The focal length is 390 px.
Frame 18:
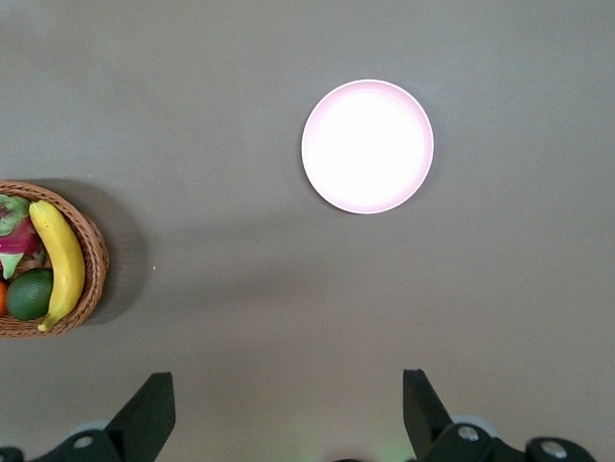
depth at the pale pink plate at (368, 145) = 58.8 centimetres
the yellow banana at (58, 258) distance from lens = 56.9 centimetres
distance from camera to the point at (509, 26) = 55.5 centimetres
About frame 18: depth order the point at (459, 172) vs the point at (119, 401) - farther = the point at (119, 401)
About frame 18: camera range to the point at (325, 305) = 64.7 centimetres
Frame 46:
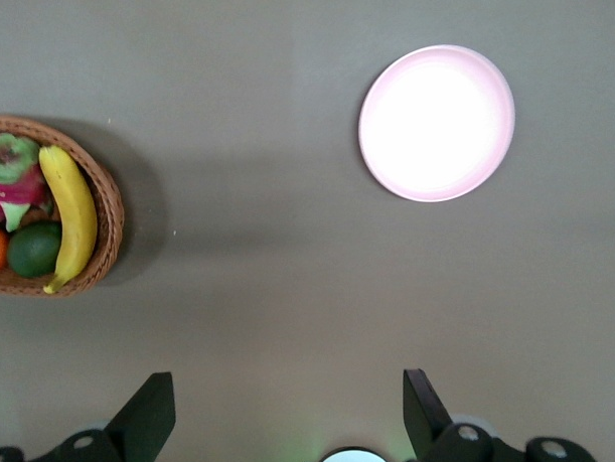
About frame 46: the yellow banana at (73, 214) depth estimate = 50.6 centimetres
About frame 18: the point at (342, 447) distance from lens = 69.4 centimetres
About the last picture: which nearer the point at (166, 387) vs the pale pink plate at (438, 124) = the point at (166, 387)
